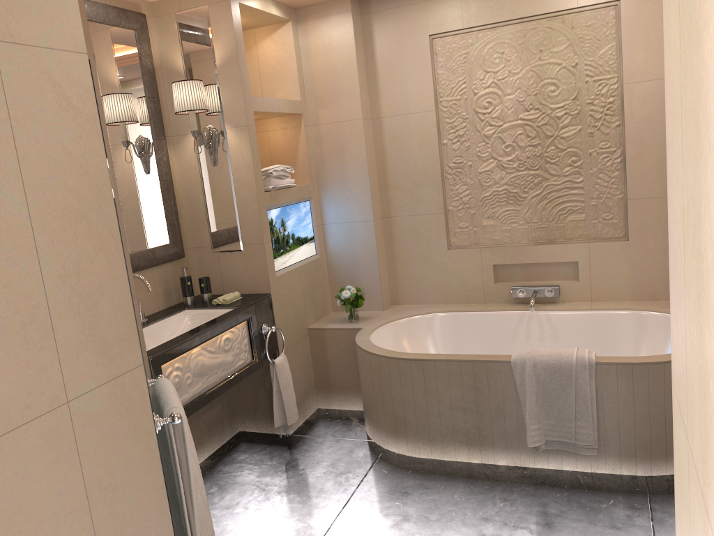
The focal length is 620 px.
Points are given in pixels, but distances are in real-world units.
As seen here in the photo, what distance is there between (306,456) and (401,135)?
203cm

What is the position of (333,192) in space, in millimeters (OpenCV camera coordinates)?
(-152, -488, 4030)

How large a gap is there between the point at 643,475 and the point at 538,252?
4.74ft

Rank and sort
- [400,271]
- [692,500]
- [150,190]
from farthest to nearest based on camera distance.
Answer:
[400,271] > [150,190] > [692,500]

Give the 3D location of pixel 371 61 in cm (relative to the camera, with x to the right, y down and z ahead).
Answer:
(9, -130, 392)

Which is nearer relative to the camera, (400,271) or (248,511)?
(248,511)

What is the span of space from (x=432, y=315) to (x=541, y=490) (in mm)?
1386

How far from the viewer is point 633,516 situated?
2.50 m

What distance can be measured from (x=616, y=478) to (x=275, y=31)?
3143mm

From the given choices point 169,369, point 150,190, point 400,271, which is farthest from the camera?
point 400,271

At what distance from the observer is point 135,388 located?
1290 mm

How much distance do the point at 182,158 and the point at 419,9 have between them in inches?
66.0

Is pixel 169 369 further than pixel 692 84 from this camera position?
Yes

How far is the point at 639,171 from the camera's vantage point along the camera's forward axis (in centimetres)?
348

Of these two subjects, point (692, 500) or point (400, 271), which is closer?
point (692, 500)

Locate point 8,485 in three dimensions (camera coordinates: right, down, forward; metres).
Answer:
(-0.57, 0.36, 1.01)

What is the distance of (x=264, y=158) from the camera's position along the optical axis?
4080 millimetres

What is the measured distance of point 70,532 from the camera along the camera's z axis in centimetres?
112

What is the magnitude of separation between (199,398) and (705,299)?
2.49 meters

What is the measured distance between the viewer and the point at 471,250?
3928 mm

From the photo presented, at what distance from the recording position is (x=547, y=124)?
364 centimetres

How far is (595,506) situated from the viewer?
2.59 meters

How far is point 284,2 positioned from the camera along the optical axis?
369cm
